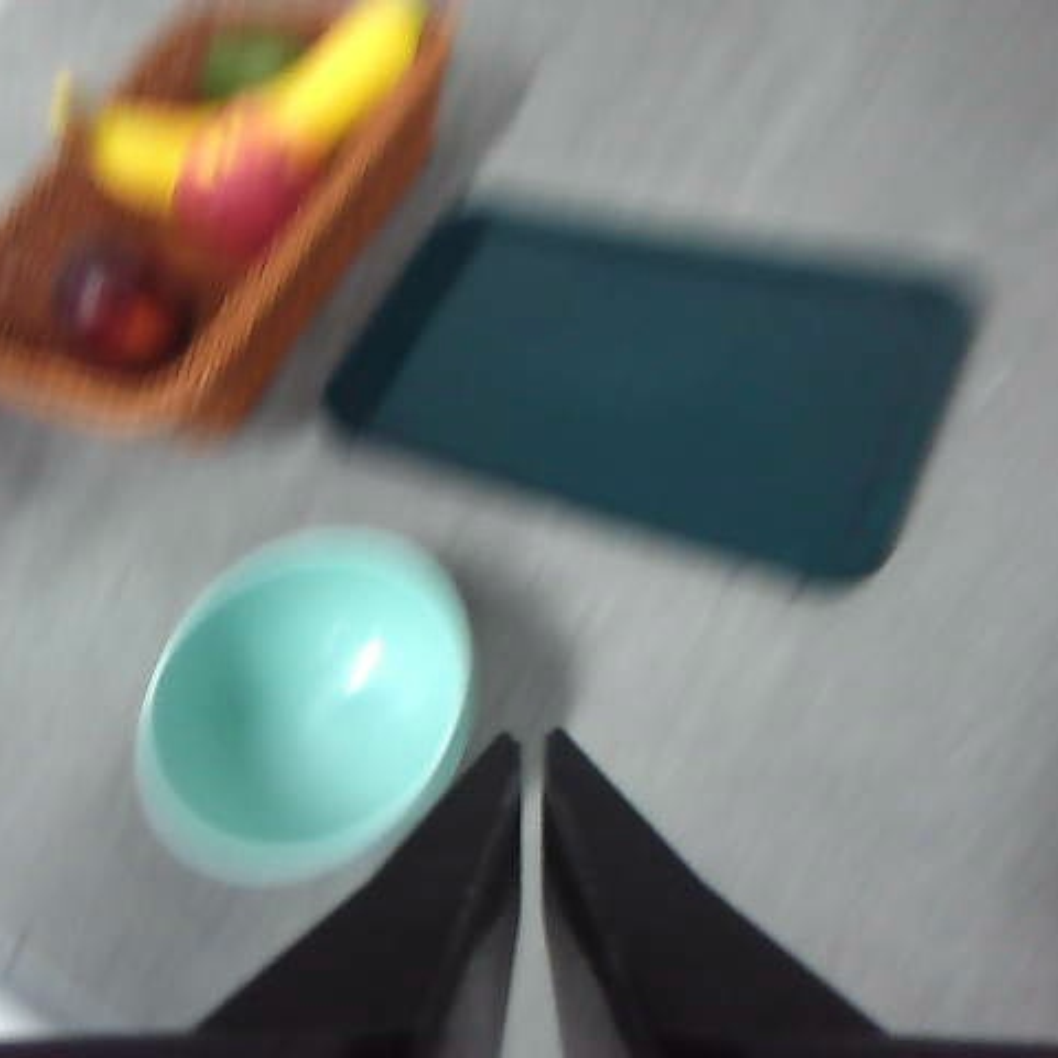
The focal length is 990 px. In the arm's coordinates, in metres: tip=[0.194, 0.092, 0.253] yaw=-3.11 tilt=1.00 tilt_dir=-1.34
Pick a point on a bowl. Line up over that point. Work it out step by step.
Bowl: pixel (305, 702)
Where the gripper would land: (744, 1033)
Gap right in the picture ≈ -0.156 m
Gap up in the picture ≈ 0.120 m
Picture right, in the arm's axes = (cos(yaw), sin(yaw)) = (cos(-3.11), sin(-3.11)) = (-1.000, -0.032)
Picture up, in the arm's axes = (-sin(yaw), cos(yaw)) = (0.032, -1.000)
Move = gap right × picture right + gap up × picture up = -0.156 × (-1.000, -0.032) + 0.120 × (0.032, -1.000) = (0.160, -0.115) m
New position = tip + move = (0.194, 0.092) + (0.160, -0.115) = (0.354, -0.023) m
Length of the move = √(0.160² + (-0.115)²) = 0.197 m
Lined up before the move (within 0.02 m)? 0.197 ≥ 0.02, so no
